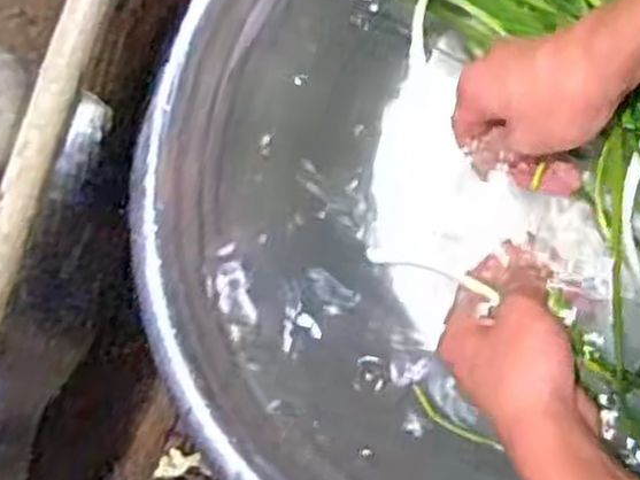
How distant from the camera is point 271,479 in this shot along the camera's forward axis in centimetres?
49.5

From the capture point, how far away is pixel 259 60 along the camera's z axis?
563 mm

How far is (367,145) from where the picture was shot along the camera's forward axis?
553 mm

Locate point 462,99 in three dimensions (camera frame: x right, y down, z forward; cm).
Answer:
(8.2, -8.1, 49.5)

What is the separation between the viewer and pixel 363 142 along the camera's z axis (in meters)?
0.559

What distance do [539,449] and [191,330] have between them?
215 millimetres

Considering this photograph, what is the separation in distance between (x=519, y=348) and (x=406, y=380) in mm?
79

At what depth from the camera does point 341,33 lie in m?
0.562

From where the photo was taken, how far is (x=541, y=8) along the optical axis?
521mm

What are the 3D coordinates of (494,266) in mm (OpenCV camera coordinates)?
(106, 17, 522)

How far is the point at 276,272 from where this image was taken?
1.801 ft

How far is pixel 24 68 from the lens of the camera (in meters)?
0.487

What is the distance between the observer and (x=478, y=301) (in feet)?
1.711

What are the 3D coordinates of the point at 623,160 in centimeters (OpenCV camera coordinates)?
(18.0, -4.7, 49.7)
